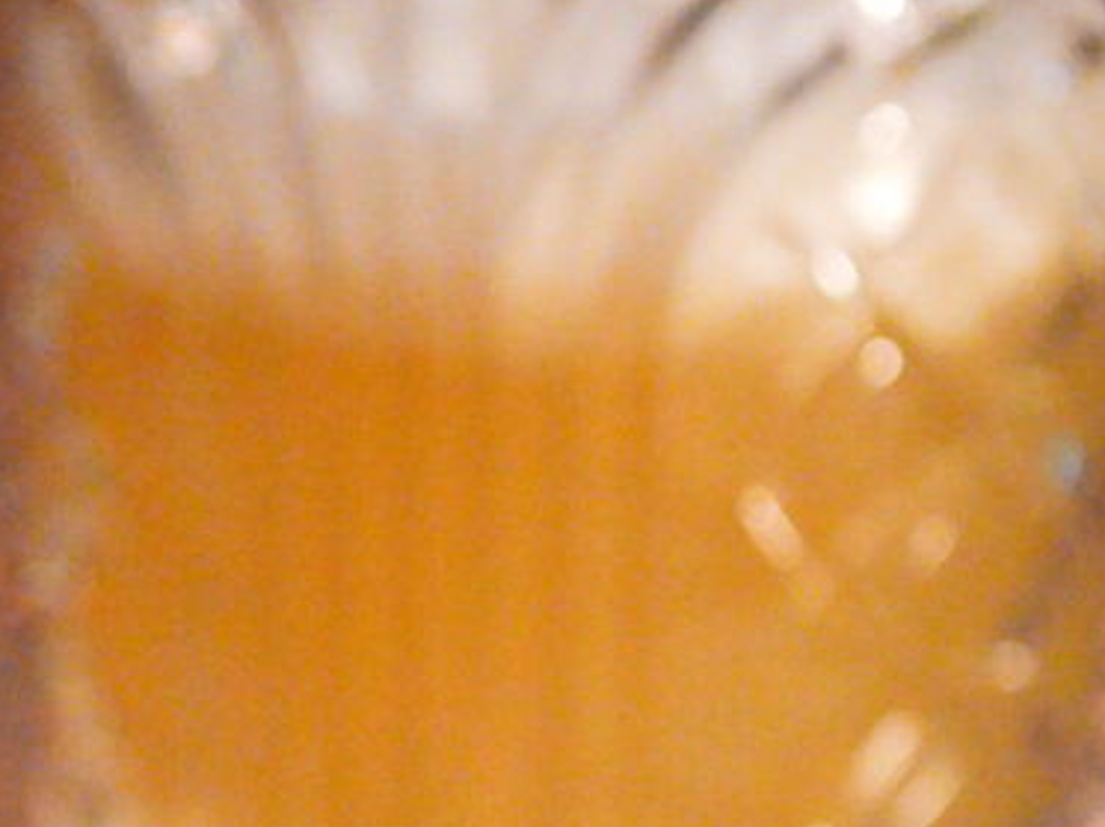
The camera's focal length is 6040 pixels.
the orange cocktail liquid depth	17.5 inches.
